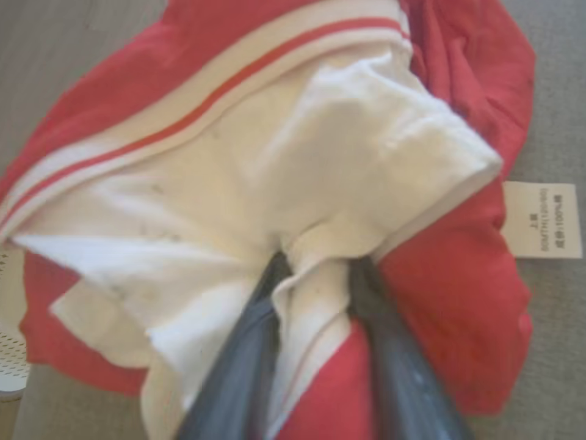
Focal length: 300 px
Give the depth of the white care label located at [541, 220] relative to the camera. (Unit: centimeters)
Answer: Roughly 9.1 cm.
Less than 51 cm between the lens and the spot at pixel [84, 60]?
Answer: nope
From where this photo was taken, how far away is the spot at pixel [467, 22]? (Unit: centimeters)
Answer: It's 11.4 cm away.
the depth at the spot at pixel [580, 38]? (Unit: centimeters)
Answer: It's 10.9 cm away.
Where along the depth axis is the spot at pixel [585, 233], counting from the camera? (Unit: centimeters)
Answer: Approximately 9.0 cm.
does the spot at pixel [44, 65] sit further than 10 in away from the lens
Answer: yep
